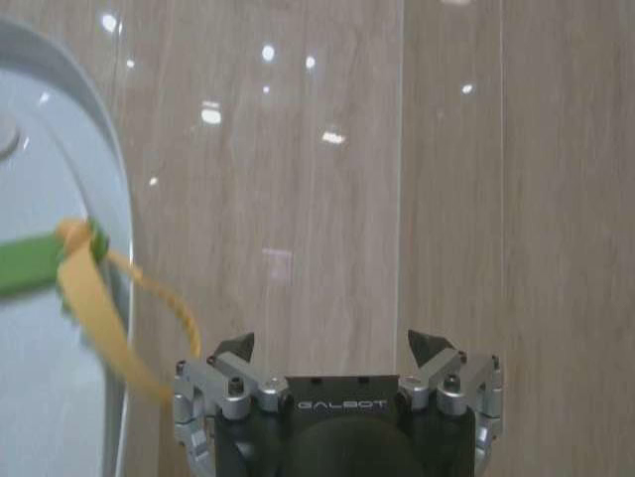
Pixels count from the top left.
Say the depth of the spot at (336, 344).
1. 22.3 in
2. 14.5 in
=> 1. 22.3 in
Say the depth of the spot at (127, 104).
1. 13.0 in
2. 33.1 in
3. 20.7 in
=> 3. 20.7 in
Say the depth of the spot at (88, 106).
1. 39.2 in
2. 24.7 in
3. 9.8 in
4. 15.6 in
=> 3. 9.8 in
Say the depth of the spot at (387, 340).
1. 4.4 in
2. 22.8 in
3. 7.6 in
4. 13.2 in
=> 2. 22.8 in
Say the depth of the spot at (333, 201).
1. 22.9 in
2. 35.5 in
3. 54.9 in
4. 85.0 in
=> 1. 22.9 in
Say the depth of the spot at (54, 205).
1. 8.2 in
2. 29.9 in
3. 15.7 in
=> 1. 8.2 in
